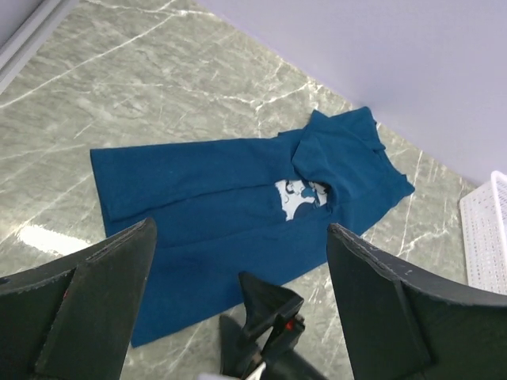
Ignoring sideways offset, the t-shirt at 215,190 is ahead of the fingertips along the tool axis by 8 inches.
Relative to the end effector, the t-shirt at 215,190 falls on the left.
